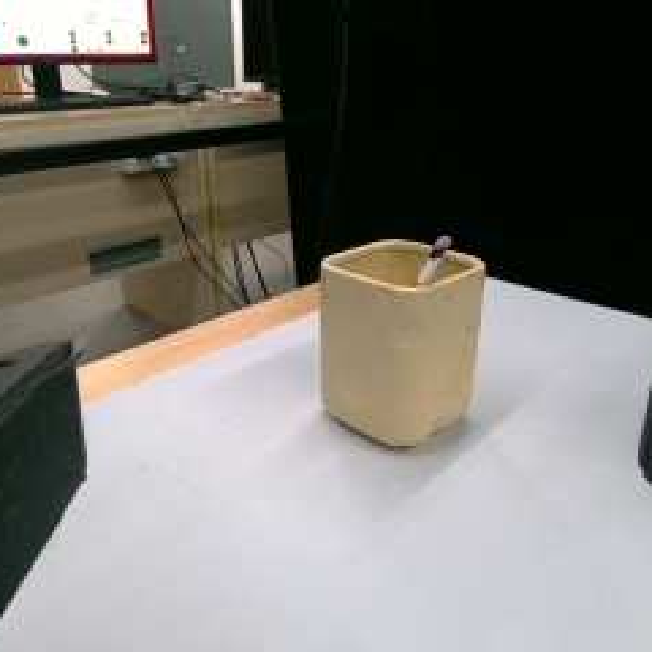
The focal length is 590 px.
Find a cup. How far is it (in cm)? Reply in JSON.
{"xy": [397, 340], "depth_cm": 33.0}
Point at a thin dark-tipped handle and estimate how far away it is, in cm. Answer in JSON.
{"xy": [433, 256], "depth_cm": 31.0}
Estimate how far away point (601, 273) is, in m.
1.076
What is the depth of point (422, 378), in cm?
34.3
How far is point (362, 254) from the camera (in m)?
0.389
